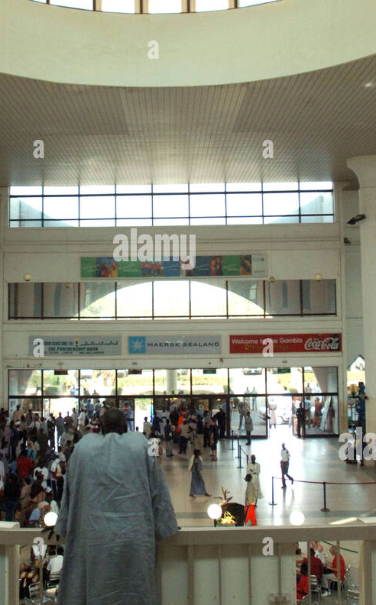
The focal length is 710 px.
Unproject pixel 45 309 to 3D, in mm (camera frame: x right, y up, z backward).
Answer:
(-5589, -278, -27674)

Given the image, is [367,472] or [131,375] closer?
[367,472]

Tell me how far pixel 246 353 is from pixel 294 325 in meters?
2.12

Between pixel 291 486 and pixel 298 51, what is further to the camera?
pixel 291 486

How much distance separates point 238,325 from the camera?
27447 mm

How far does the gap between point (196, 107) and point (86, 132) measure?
3516 millimetres

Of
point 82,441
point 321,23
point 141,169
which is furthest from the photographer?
point 141,169

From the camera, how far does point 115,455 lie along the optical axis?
3.87m

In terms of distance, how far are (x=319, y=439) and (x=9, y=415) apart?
39.1 feet

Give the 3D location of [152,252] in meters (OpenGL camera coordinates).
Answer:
(-1.39, 1.95, -27.60)

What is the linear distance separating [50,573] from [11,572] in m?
5.27

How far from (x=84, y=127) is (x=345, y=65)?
278 inches

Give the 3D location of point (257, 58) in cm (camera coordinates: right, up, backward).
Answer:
(151, 529, -1537)

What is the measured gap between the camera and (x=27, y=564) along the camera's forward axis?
8.94 meters

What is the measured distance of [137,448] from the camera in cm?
391

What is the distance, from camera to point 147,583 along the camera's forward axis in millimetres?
3751

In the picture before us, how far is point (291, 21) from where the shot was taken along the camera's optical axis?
15.2 meters

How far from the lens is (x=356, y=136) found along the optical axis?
67.2 ft

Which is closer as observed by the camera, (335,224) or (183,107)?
(183,107)

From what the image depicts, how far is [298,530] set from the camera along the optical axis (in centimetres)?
402

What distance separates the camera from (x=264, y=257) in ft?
90.9

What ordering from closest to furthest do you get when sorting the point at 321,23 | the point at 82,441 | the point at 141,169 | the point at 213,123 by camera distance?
1. the point at 82,441
2. the point at 321,23
3. the point at 213,123
4. the point at 141,169

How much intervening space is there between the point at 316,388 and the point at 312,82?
14.9m
